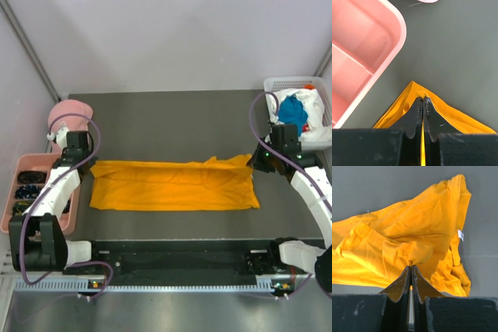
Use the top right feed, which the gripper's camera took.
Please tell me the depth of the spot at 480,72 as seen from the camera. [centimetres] 26.2cm
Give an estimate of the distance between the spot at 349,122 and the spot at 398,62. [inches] 4.4in
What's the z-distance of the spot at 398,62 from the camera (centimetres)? 24.0cm
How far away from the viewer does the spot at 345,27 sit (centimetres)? 22.2cm
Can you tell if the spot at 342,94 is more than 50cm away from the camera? nope
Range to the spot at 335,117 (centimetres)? 16.8cm
